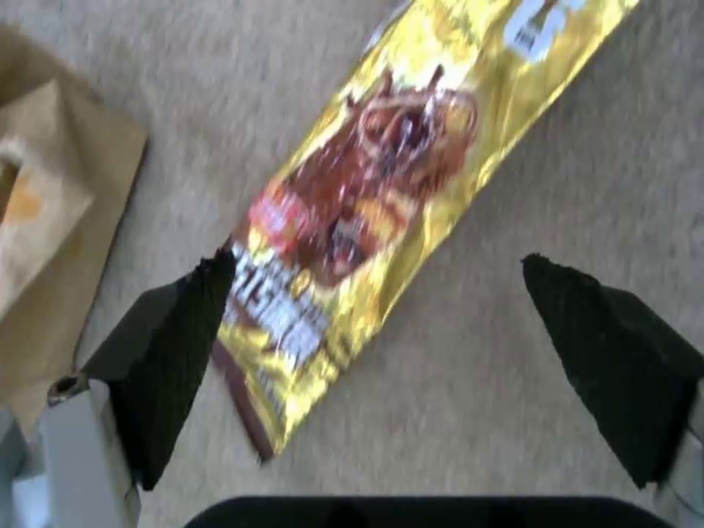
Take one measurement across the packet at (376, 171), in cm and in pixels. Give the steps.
True size ~ 7.5 cm
Edges: (315, 123), (451, 231)
Size in the image = sqrt((451 - 315)**2 + (231 - 123)**2) = 174 px
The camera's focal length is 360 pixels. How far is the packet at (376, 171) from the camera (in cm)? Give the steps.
Depth = focal length * true size / size in the image = 360 * 7.5 / 174 = 15.5 cm
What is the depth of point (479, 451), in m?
0.167
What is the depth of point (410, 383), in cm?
17.4
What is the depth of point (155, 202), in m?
0.203
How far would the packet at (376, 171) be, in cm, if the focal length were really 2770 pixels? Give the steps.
Depth = focal length * true size / size in the image = 2770 * 7.5 / 174 = 119.4 cm
